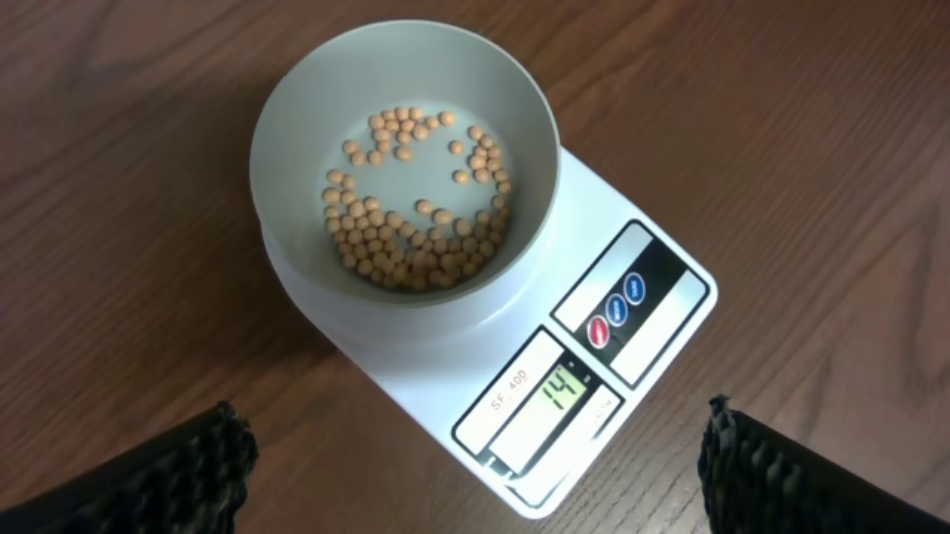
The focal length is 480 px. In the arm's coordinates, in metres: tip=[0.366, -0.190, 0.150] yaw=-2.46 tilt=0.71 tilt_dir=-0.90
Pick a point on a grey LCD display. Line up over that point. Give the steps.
Grey LCD display: pixel (557, 389)
Going straight down, the gripper lands at: (472, 411)
Gap right in the picture ≈ 0.041 m
Gap up in the picture ≈ 0.011 m
Picture right, in the arm's axes = (cos(yaw), sin(yaw)) = (cos(-2.46), sin(-2.46)) = (-0.777, -0.630)
Picture up, in the arm's axes = (-sin(yaw), cos(yaw)) = (0.630, -0.777)
Move = gap right × picture right + gap up × picture up = 0.041 × (-0.777, -0.630) + 0.011 × (0.630, -0.777) = (-0.025, -0.034) m
Target = tip + move = (0.366, -0.190) + (-0.025, -0.034) = (0.341, -0.224) m
Length of the move = √((-0.025)² + (-0.034)²) = 0.042 m
Lined up before the move (within 0.02 m)? 0.042 ≥ 0.02, so no
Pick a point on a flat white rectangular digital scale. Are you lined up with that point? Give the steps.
Flat white rectangular digital scale: pixel (431, 370)
Going straight down, the gripper lands at: (472, 411)
Gap right in the picture ≈ -0.020 m
Gap up in the picture ≈ 0.019 m
Picture right, in the arm's axes = (cos(yaw), sin(yaw)) = (cos(-2.46), sin(-2.46)) = (-0.777, -0.630)
Picture up, in the arm's axes = (-sin(yaw), cos(yaw)) = (0.630, -0.777)
Move = gap right × picture right + gap up × picture up = -0.020 × (-0.777, -0.630) + 0.019 × (0.630, -0.777) = (0.028, -0.002) m
Target = tip + move = (0.366, -0.190) + (0.028, -0.002) = (0.394, -0.192) m
Length of the move = √(0.028² + (-0.002)²) = 0.028 m
Lined up (within 0.02 m)? 0.028 ≥ 0.02, so no
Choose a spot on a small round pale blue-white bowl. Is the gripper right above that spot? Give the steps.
Small round pale blue-white bowl: pixel (297, 103)
Going straight down, the gripper lands at: (472, 411)
Gap right in the picture ≈ -0.074 m
Gap up in the picture ≈ 0.125 m
Picture right, in the arm's axes = (cos(yaw), sin(yaw)) = (cos(-2.46), sin(-2.46)) = (-0.777, -0.630)
Picture up, in the arm's axes = (-sin(yaw), cos(yaw)) = (0.630, -0.777)
Move = gap right × picture right + gap up × picture up = -0.074 × (-0.777, -0.630) + 0.125 × (0.630, -0.777) = (0.136, -0.051) m
Target = tip + move = (0.366, -0.190) + (0.136, -0.051) = (0.502, -0.241) m
Length of the move = √(0.136² + (-0.051)²) = 0.145 m
Lined up (within 0.02 m)? 0.145 ≥ 0.02, so no
